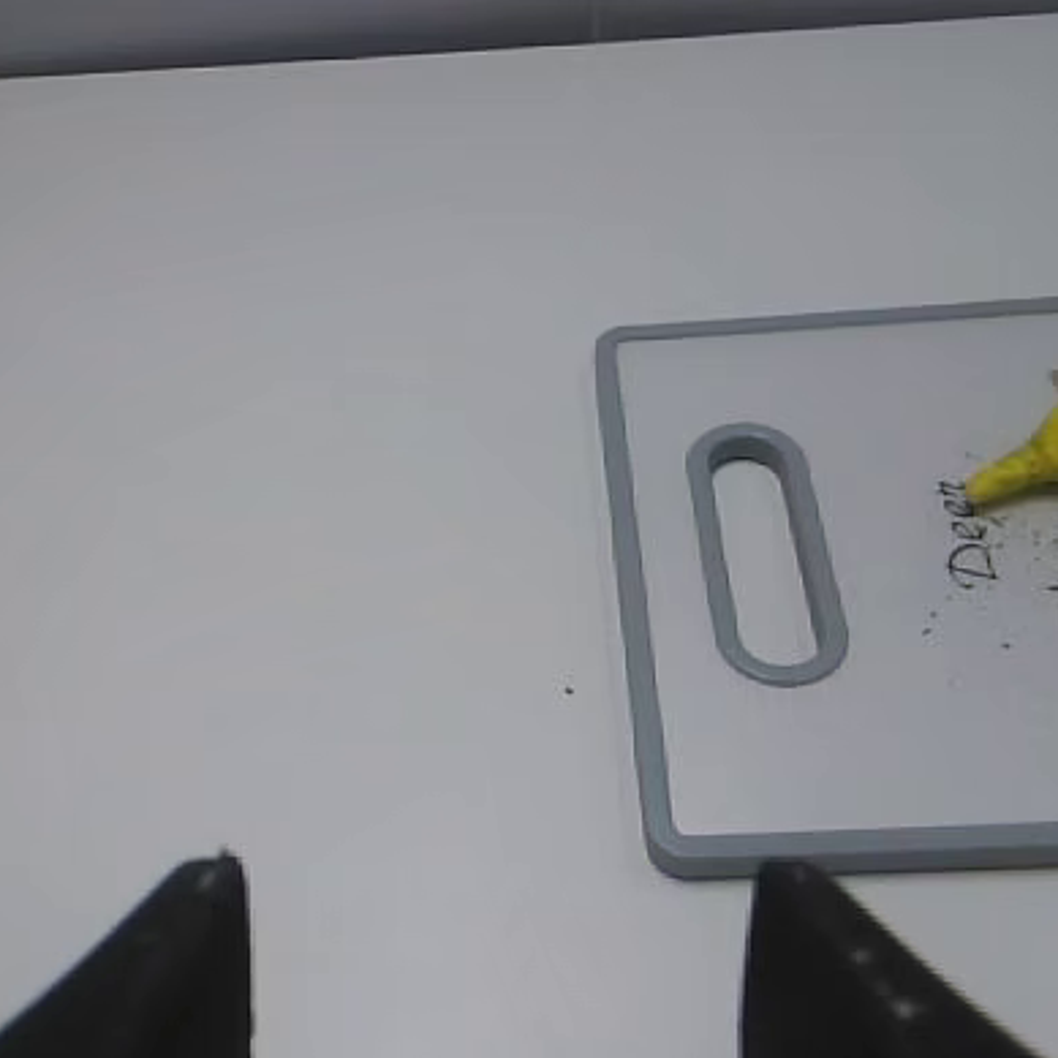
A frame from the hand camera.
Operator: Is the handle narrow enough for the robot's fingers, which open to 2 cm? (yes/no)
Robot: No.
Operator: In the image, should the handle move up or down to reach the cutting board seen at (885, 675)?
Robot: Down.
